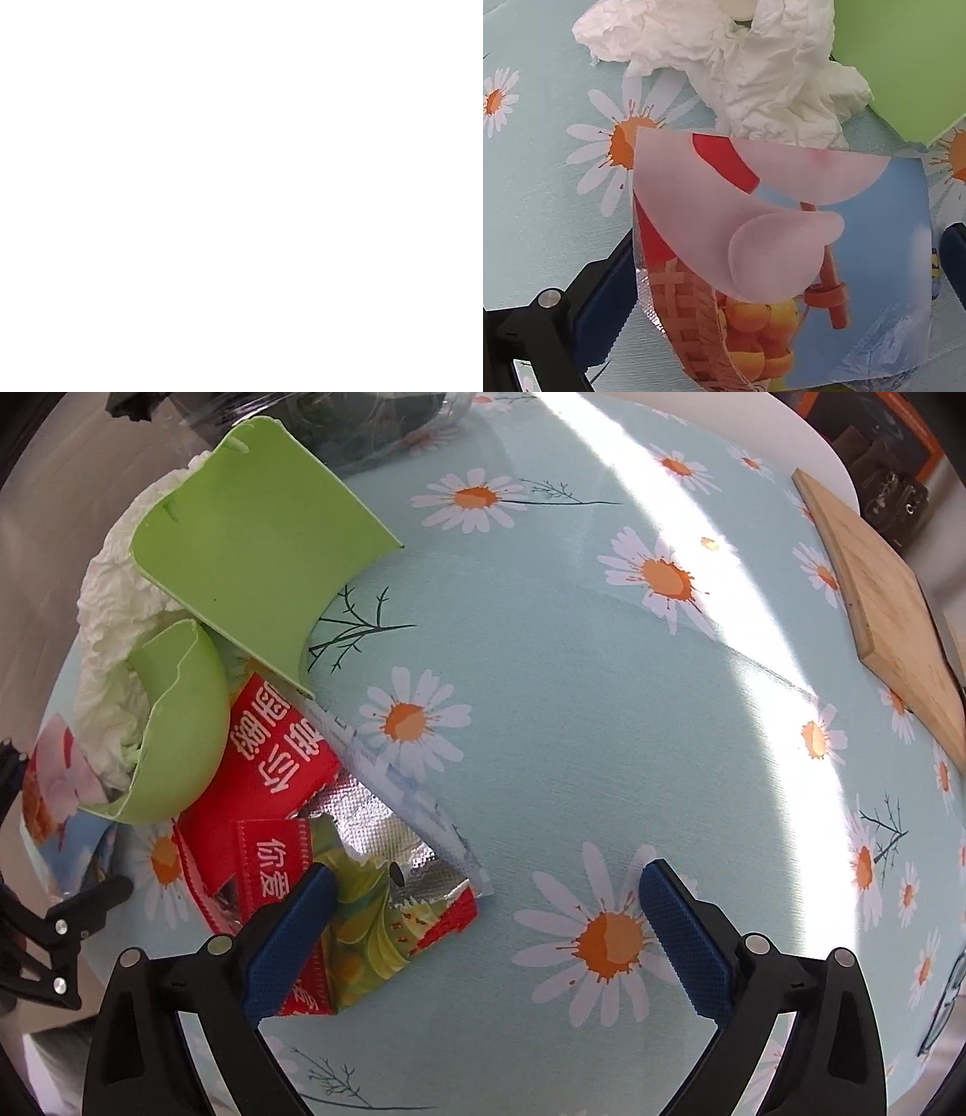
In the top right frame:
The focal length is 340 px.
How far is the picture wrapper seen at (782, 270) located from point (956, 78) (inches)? Roughly 3.1 in
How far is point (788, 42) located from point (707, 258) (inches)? Roughly 2.3 in
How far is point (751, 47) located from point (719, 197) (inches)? Roughly 1.6 in
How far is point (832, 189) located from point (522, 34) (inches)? Roughly 7.4 in
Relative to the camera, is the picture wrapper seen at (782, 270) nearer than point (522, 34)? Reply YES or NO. YES
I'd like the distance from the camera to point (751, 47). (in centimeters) Roughly 8.5 cm
